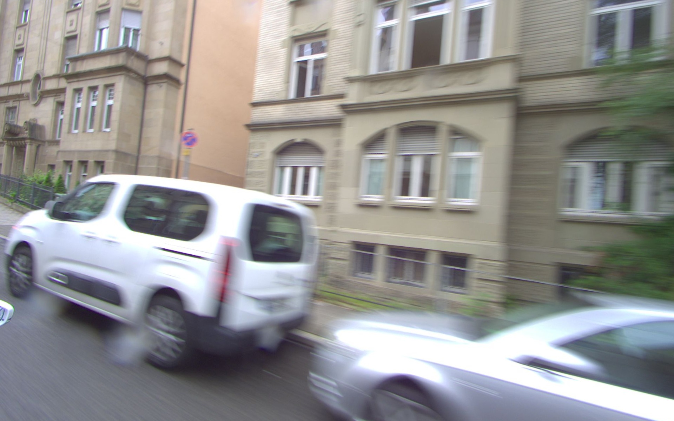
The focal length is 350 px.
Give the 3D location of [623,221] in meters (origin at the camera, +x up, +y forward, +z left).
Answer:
(-0.04, 7.63, -6.29)

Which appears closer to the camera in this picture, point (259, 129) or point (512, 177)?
point (512, 177)

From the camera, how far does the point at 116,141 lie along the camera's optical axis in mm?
14148

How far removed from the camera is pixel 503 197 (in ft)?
25.2

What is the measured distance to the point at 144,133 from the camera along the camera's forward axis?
15.0 m

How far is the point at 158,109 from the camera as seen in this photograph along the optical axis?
14695 mm

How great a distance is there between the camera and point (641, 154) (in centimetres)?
630

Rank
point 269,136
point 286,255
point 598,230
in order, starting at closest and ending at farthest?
point 286,255 < point 598,230 < point 269,136

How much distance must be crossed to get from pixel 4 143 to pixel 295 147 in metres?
17.8

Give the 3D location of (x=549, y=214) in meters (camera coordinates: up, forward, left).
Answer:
(0.12, 8.21, -5.01)

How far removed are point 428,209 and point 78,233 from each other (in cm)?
679

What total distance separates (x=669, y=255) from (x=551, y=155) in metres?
2.99

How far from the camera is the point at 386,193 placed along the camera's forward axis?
8933 millimetres

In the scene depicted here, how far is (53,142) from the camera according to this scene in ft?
57.7

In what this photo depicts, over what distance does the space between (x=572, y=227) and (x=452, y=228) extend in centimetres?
281

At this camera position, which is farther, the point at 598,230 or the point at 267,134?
the point at 267,134

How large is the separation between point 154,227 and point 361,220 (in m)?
6.26

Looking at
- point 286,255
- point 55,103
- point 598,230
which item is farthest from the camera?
point 55,103

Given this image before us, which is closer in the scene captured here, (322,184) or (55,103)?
(322,184)

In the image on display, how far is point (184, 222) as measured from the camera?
10.8ft

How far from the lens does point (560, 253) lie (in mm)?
8042

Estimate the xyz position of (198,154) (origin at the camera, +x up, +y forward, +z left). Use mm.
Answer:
(2947, 16338, 6621)

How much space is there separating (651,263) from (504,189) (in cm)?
284
